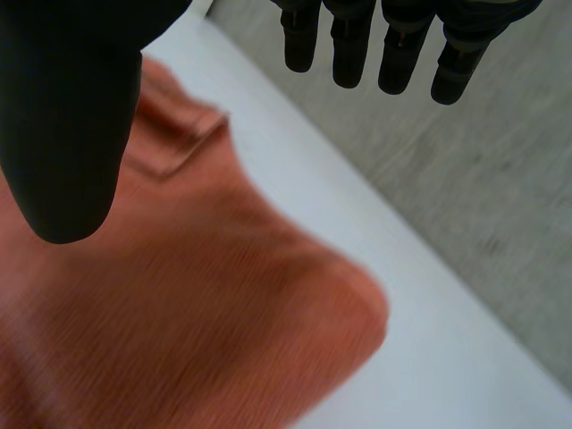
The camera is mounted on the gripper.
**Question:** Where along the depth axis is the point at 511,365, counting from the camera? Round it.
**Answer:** 43cm, roughly.

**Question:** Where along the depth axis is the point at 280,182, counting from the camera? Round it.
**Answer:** 38cm, roughly.

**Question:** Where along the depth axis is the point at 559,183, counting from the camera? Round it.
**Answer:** 48cm, roughly.

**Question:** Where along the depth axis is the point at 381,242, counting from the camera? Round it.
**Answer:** 44cm, roughly.

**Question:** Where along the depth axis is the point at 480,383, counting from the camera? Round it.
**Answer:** 33cm, roughly.

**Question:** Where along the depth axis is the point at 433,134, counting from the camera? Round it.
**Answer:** 57cm, roughly.

